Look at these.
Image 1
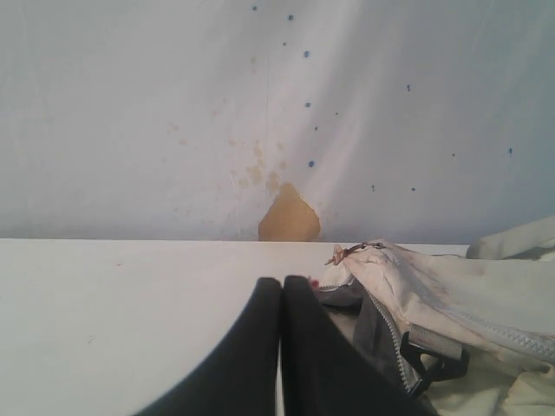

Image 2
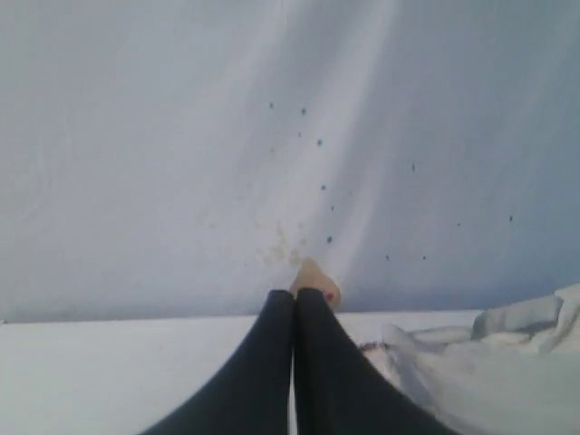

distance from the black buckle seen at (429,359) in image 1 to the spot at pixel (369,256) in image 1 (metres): 0.108
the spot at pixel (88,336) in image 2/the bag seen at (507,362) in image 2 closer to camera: bag seen at (507,362) in image 2
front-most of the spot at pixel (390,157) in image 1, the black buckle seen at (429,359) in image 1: black buckle seen at (429,359) in image 1
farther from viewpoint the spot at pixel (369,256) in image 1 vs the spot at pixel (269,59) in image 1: spot at pixel (269,59) in image 1
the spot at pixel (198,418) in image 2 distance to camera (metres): 0.062
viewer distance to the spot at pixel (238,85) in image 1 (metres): 0.713
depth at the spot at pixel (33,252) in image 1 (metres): 0.714
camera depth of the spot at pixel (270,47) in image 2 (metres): 0.759
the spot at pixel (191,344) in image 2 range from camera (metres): 0.793
